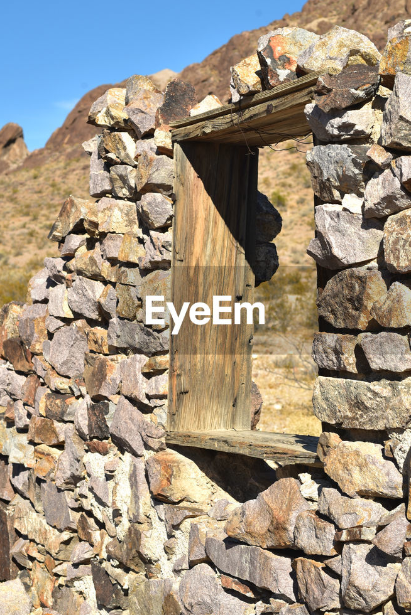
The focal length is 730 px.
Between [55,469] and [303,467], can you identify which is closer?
[303,467]

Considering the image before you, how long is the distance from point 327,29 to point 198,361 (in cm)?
3574

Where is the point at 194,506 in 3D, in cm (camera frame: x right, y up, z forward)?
(-5, -99, 362)

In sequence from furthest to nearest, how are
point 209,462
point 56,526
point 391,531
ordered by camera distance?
point 56,526
point 209,462
point 391,531

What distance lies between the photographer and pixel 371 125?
101 inches

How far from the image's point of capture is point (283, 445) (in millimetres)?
3170

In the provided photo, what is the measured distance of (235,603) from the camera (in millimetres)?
3162

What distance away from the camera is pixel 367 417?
2.51 meters

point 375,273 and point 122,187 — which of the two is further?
point 122,187

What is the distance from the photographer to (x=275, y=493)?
9.71 ft

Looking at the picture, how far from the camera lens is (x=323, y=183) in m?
2.70

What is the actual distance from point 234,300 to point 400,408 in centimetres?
176

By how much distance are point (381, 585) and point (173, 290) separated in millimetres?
1864

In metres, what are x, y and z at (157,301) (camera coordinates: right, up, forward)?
(-0.25, 0.03, 3.82)

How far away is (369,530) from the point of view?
2.44m

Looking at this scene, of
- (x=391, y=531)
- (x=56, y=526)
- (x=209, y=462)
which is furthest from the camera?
(x=56, y=526)

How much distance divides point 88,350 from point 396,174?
8.53 feet

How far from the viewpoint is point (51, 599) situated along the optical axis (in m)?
4.72

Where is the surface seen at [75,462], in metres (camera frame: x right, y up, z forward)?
(-0.81, -0.96, 4.53)

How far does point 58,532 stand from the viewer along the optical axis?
4.68 meters

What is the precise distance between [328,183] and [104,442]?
2.25 meters

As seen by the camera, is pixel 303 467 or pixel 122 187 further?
pixel 122 187

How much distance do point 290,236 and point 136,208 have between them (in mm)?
16133
